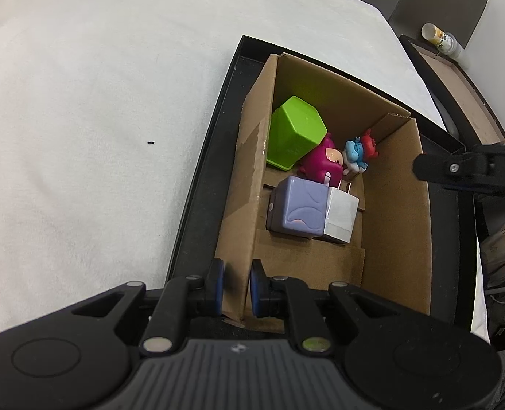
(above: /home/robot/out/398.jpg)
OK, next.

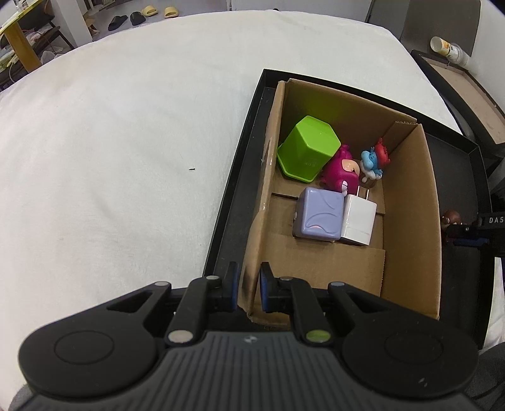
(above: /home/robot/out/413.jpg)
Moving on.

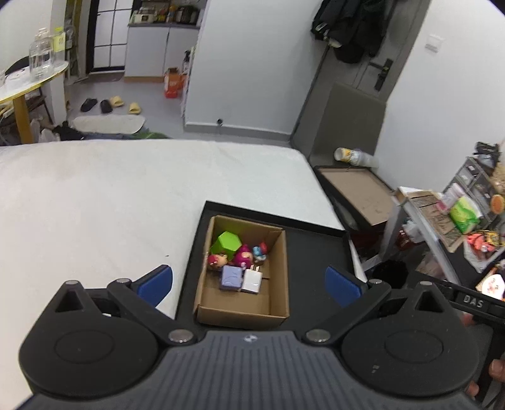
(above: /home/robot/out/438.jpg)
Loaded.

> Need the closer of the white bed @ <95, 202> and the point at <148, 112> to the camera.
the white bed @ <95, 202>
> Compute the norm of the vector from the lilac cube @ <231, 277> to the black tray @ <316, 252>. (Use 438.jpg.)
0.267 m
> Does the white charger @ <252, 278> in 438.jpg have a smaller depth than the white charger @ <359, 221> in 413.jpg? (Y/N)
N
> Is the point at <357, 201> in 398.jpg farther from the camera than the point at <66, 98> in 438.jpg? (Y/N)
N
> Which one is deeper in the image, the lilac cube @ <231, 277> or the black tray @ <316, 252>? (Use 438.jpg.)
the black tray
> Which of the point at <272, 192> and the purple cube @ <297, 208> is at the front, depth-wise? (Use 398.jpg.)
the purple cube @ <297, 208>
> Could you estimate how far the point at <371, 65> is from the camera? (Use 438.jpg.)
1.046 m
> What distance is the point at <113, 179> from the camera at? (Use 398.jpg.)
0.222 m
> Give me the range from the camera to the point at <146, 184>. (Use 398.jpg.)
0.230 m
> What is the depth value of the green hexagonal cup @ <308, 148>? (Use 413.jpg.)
0.206 m
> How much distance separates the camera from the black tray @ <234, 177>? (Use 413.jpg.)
0.251 m
